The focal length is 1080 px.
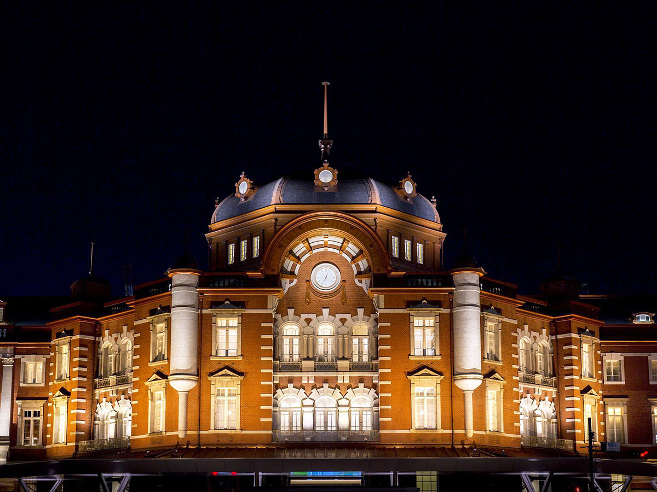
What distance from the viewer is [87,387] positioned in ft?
227

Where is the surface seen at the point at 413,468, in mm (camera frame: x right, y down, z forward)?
(4213, 11111, 54000)

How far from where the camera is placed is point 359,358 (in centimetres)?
6216

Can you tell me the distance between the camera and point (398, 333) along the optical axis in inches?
2405

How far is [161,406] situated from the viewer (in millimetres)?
62344

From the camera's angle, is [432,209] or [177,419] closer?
[177,419]

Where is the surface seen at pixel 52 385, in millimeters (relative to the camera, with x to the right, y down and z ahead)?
(-18082, 9176, 71125)

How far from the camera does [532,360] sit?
67875 millimetres

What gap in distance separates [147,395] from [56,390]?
10035 mm

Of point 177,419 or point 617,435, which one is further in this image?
point 617,435

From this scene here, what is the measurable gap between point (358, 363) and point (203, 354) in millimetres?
8756

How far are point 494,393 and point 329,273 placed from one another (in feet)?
38.7

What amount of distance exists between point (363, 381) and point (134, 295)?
15.6 metres

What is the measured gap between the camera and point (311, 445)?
59594 mm

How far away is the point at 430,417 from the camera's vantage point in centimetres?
6003

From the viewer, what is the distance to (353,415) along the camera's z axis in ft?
201

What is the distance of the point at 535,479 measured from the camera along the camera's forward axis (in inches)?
2456

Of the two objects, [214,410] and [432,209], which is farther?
[432,209]

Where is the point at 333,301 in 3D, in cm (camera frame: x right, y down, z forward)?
(30, 323, 6303)

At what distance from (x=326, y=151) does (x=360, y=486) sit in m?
27.7

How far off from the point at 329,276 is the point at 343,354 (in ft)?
15.4
